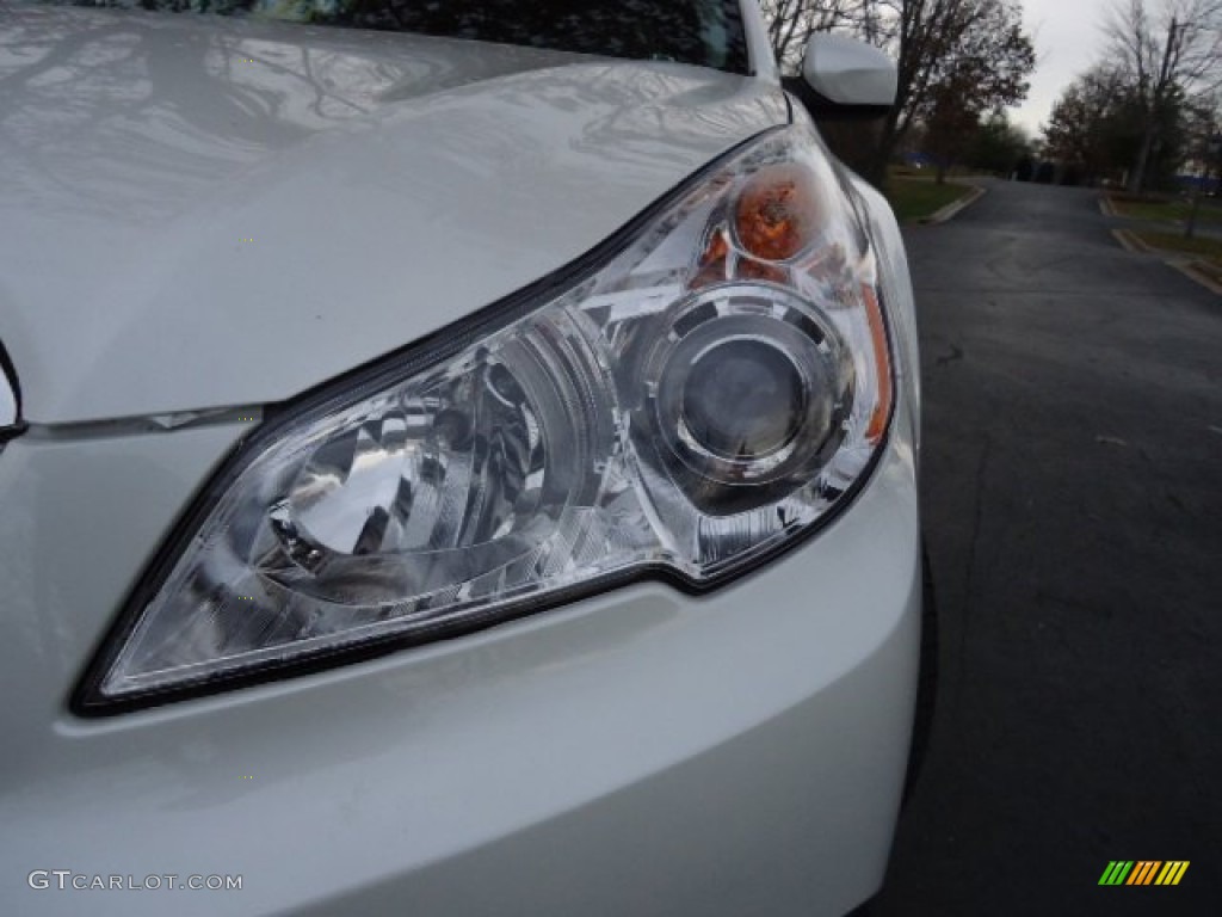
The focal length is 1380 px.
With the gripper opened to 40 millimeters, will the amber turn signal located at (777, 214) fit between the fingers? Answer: no
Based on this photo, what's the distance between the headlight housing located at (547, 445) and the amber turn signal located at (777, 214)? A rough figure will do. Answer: The distance from the headlight housing located at (547, 445) to the amber turn signal located at (777, 214) is 210 millimeters.
